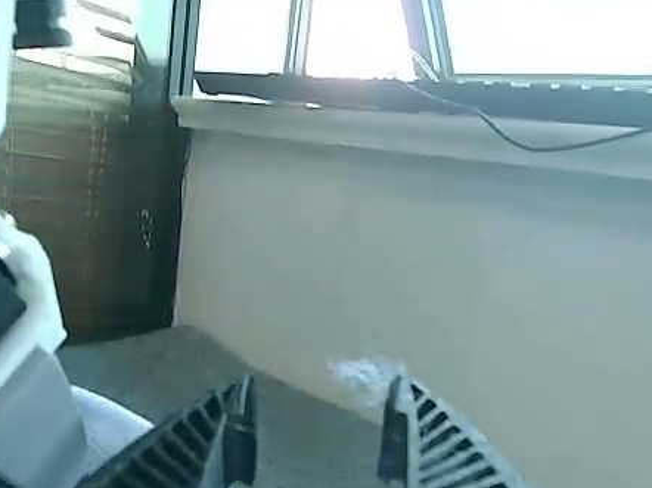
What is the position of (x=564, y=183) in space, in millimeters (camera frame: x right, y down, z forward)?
(163, -41, 465)

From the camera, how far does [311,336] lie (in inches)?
25.04

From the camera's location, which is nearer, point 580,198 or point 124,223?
point 580,198

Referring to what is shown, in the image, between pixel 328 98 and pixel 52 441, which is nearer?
pixel 52 441

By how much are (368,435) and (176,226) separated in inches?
13.07

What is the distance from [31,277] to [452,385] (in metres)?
0.455

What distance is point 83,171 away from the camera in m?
0.683

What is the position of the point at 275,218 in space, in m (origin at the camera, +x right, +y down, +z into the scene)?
(-0.050, -0.025, 0.654)

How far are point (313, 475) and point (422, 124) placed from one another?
10.67 inches

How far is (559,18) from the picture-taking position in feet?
2.061

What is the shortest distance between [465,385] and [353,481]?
0.119 metres

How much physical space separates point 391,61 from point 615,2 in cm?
22.5

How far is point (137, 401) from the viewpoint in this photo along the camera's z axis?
0.570 meters

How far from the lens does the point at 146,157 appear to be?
0.718m

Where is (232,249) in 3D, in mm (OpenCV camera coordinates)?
(-99, 6, 701)

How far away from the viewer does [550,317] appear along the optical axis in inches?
19.06

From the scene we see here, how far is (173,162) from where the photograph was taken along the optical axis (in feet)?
2.411

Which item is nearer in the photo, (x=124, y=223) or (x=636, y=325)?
(x=636, y=325)

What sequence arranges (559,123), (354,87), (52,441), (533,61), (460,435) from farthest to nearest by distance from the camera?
(533,61)
(354,87)
(559,123)
(52,441)
(460,435)

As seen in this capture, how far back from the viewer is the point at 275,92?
0.581m

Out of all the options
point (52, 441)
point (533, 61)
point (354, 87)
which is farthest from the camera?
point (533, 61)

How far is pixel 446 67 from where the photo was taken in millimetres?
719

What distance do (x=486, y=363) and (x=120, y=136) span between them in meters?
0.436
